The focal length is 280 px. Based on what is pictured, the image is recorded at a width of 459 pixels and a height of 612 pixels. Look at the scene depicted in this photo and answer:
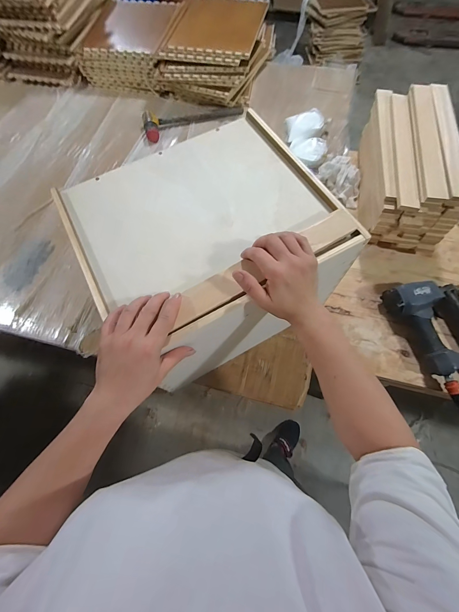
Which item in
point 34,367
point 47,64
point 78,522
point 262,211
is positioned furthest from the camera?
point 34,367

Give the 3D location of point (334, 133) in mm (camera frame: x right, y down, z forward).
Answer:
(335, -548, 880)

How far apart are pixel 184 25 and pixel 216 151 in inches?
32.17

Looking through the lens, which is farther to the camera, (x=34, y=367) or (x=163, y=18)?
(x=34, y=367)

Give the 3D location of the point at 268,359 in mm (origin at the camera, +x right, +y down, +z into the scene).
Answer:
(86, 119, 617)

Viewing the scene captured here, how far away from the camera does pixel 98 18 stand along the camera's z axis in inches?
41.28

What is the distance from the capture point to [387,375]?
0.586 meters

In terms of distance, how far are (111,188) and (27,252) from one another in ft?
1.407

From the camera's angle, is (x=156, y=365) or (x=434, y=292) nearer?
(x=156, y=365)

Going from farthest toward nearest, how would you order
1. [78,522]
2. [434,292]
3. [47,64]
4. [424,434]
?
[424,434] → [47,64] → [434,292] → [78,522]

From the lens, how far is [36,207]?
0.791 metres

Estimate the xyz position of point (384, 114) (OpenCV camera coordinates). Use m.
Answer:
(0.385, -0.477, 0.690)

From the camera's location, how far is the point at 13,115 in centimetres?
96.2

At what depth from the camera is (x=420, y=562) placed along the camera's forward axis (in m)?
0.207

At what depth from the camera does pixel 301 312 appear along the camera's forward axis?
0.363 m

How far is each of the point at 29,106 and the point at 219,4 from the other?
2.434 ft

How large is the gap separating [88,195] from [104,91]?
2.757 feet

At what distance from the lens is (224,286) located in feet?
1.233

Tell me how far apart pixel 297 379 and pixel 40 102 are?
125.7cm

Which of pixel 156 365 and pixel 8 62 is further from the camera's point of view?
pixel 8 62

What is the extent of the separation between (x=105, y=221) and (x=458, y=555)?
1.829 ft

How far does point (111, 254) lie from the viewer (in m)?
0.426

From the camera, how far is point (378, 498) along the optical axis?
272mm
